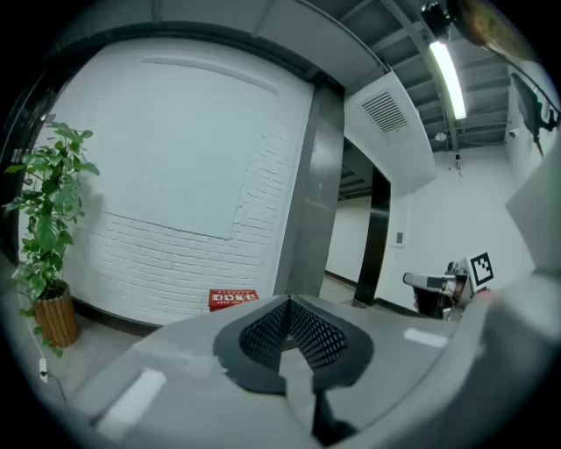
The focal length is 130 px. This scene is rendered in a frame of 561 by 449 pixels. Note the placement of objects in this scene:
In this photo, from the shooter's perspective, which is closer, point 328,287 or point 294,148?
point 294,148

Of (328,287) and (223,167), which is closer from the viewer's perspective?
(223,167)

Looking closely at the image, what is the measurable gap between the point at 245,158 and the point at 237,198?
1.153 ft

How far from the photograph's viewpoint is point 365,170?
2161mm

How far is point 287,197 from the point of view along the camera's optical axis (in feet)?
3.864

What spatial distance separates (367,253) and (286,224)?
2179mm

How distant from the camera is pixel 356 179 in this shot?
2584 mm

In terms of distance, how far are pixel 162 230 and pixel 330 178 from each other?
1.422 m

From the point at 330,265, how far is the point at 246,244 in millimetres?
3088

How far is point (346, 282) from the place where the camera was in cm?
295.8

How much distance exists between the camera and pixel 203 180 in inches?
34.73

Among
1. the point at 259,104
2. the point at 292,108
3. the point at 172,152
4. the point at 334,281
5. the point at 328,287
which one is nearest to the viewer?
the point at 172,152

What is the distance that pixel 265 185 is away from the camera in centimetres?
109.9

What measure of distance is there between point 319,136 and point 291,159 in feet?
1.125

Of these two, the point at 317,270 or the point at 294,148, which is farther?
the point at 294,148

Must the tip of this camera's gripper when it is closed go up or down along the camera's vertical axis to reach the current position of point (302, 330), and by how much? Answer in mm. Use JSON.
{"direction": "down", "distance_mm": 25}

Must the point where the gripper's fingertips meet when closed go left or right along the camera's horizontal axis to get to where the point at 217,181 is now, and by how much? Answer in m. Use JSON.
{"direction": "left", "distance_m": 0.500}

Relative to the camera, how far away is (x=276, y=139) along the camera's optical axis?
112.3 centimetres

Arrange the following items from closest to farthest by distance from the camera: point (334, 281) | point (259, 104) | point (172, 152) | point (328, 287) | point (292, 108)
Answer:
point (172, 152) → point (259, 104) → point (292, 108) → point (328, 287) → point (334, 281)

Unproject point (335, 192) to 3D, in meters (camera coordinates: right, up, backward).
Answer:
(0.490, 0.304, -1.152)

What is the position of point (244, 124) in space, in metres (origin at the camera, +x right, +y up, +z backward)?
(-0.329, 0.902, -0.985)

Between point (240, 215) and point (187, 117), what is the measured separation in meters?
0.959

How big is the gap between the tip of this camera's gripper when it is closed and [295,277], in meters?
0.960

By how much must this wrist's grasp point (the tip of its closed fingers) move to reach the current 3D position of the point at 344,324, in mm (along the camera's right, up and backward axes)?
(27, -2, 50)

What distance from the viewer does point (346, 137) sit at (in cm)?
156.8

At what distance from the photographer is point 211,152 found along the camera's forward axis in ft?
2.922

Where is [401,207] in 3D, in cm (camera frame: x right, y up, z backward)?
(234.9, 35.6, -208.6)
